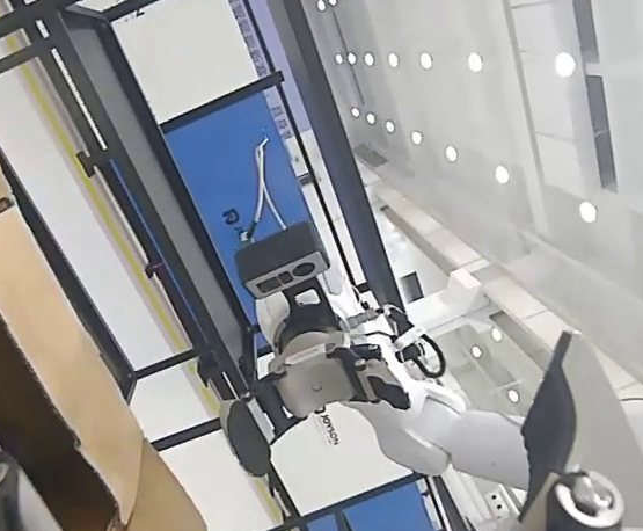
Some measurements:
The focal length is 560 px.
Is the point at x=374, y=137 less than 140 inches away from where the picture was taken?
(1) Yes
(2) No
(2)
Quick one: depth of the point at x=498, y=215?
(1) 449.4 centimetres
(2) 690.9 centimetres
(2)
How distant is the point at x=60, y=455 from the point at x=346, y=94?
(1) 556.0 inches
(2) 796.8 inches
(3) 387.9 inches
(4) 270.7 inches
(4)
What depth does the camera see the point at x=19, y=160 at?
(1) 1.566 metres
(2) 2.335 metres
(2)
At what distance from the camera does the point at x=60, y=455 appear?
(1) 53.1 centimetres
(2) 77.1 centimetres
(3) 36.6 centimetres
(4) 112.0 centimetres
(3)
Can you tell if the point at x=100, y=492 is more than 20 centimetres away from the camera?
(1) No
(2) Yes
(2)
